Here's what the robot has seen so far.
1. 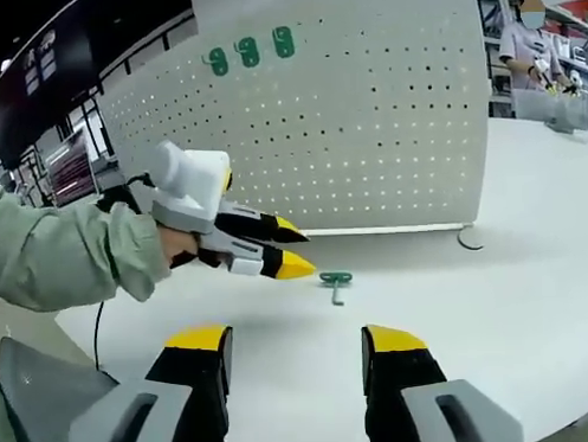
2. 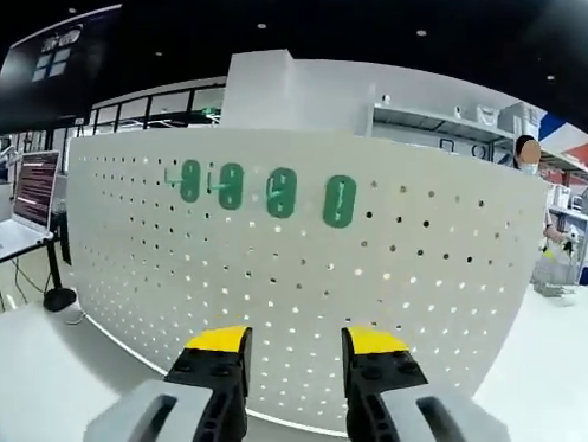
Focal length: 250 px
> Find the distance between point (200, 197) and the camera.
0.241 m
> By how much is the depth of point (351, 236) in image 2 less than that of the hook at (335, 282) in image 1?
0.121 m
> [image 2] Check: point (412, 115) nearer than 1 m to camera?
no
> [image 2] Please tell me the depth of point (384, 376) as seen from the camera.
0.065 m
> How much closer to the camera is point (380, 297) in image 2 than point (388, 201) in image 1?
0.156 m
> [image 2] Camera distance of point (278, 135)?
0.212 m
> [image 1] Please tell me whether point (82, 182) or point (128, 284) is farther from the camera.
point (82, 182)
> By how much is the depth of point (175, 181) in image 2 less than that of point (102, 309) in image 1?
0.120 m
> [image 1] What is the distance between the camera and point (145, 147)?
0.423 m
